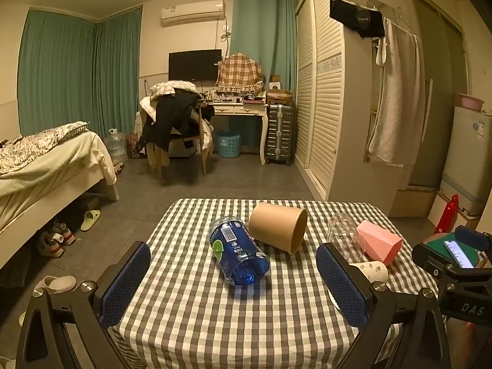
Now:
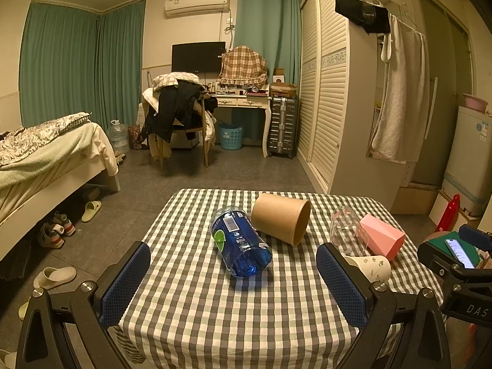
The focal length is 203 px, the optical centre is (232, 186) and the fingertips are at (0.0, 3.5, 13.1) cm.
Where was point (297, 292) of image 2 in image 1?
[295, 299]
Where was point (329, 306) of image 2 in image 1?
[327, 312]
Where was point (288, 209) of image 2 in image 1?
[285, 218]
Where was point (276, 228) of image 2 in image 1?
[273, 237]
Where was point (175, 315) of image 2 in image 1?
[175, 324]
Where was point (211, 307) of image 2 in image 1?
[211, 315]
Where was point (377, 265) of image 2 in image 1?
[374, 271]
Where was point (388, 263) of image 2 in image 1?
[385, 268]
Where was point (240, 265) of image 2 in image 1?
[238, 274]
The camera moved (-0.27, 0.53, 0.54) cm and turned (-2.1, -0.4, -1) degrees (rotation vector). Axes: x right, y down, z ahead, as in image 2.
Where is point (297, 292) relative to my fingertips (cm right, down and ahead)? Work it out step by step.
Match in image 1: (295, 299)
Lens distortion: too large to triangulate
Depth by eye ~ 25.9 cm
Right of the camera ~ 9.6 cm
Down from the camera ~ 15.6 cm
Offset = (right, down, depth) - fingertips = (9.6, 15.6, 25.9) - (0.0, 3.5, 13.1) = (9.6, 12.1, 12.8) cm
Between the fingers? no
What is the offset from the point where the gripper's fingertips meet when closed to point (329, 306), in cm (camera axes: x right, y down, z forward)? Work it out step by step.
Match in image 1: (327, 312)
Lens distortion: too large to triangulate
Depth by eye ~ 22.9 cm
Right of the camera ~ 13.8 cm
Down from the camera ~ 17.1 cm
Offset = (right, down, depth) - fingertips = (13.8, 17.1, 22.9) - (0.0, 3.5, 13.1) = (13.8, 13.6, 9.8) cm
Between the fingers? no
